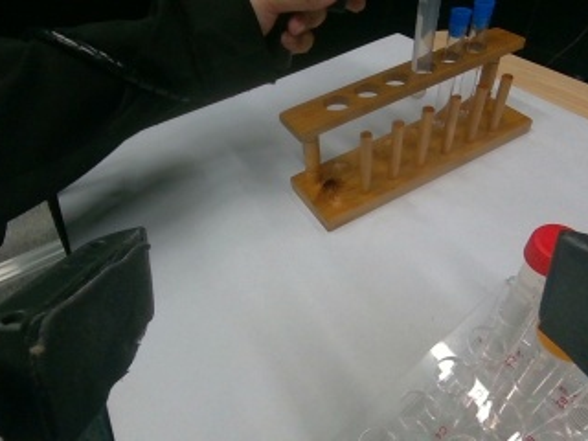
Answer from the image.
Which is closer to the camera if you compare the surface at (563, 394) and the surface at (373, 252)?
the surface at (563, 394)
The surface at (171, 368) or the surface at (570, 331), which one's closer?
the surface at (570, 331)
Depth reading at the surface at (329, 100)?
about 32.8 cm
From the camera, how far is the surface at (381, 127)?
about 43.4 cm
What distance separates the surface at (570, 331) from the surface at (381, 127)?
about 37.8 cm
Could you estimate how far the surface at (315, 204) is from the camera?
about 34.5 cm
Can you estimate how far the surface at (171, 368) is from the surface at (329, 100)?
about 23.6 cm
